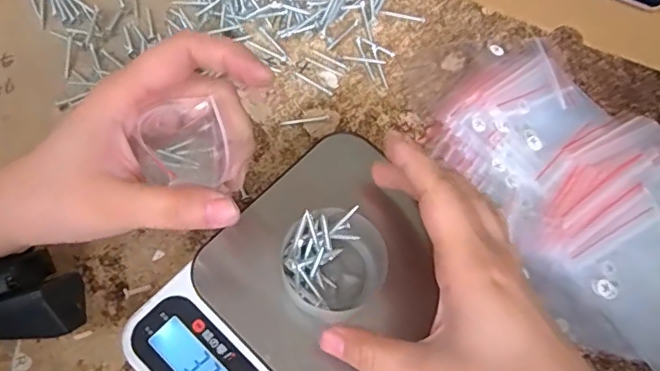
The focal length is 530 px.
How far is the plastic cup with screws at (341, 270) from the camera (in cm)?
28.5
